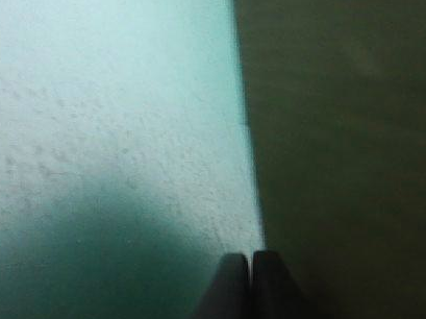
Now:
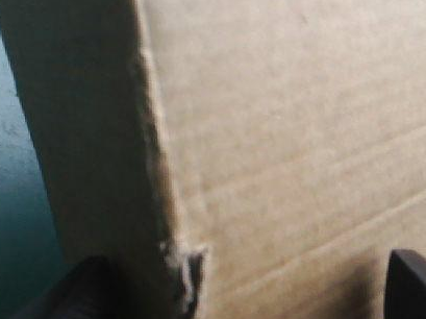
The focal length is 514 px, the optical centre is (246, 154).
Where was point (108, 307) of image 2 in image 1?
on the gripper
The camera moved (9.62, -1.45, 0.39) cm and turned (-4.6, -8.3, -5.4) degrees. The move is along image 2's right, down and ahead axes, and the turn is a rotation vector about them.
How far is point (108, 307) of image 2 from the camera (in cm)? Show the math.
Match in image 1: it moves with the camera, so can't triangulate
Depth by eye ~ 11.2 cm
